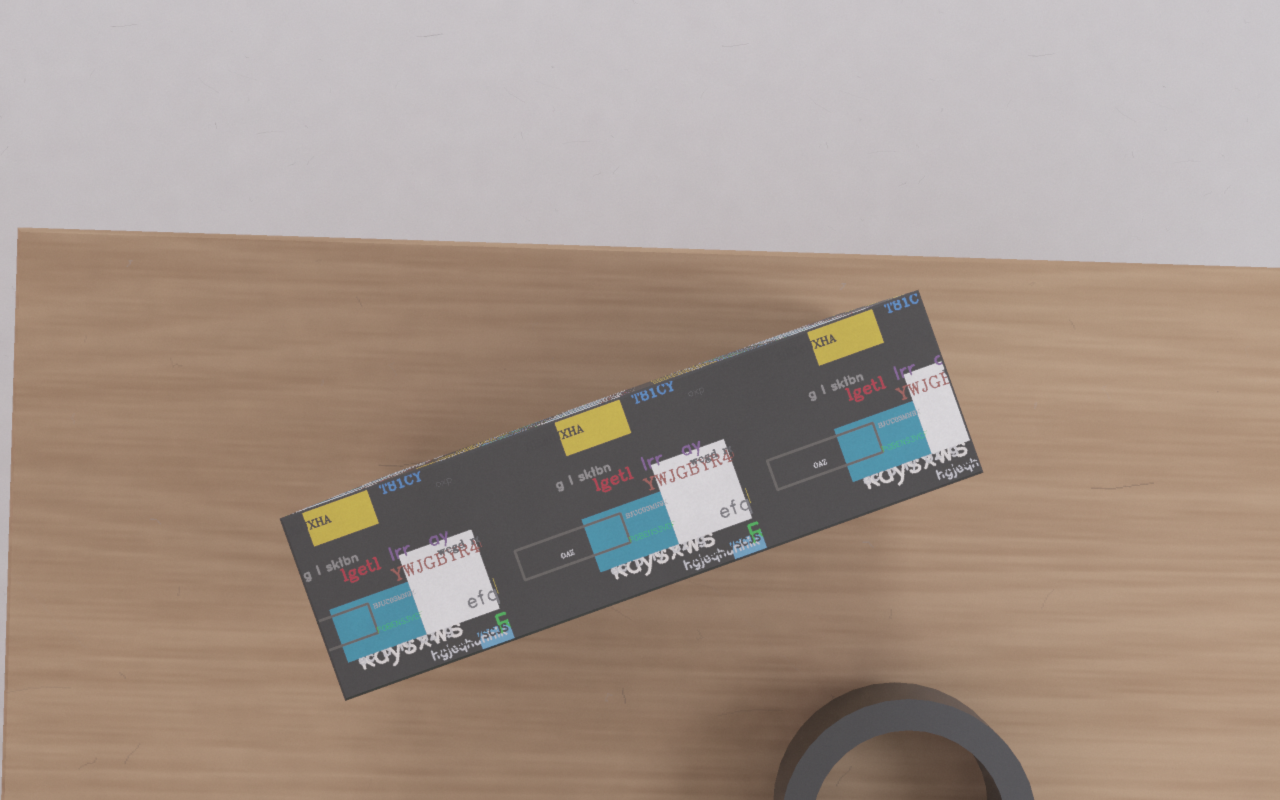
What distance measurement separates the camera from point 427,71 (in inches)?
64.59

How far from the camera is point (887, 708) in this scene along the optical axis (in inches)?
34.58

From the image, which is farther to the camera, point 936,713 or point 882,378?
point 936,713

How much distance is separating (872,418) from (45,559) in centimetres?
41.8

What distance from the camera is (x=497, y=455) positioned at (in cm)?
65.4

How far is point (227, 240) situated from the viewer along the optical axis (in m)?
0.924

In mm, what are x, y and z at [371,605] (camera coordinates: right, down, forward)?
(-78, 60, 654)

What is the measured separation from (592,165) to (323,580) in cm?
101.4

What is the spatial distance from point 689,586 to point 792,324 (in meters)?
0.116

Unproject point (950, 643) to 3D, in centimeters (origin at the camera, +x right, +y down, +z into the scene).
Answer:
(12.8, 10.0, 92.6)

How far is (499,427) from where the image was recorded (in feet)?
3.035

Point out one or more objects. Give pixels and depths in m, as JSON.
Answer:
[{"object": "box", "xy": [631, 493], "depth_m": 0.654}]

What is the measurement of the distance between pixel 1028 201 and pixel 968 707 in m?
0.783

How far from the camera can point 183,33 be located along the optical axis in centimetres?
164.0

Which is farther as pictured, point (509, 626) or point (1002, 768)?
point (1002, 768)

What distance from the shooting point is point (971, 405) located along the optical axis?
925 mm

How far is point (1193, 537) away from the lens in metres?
0.926
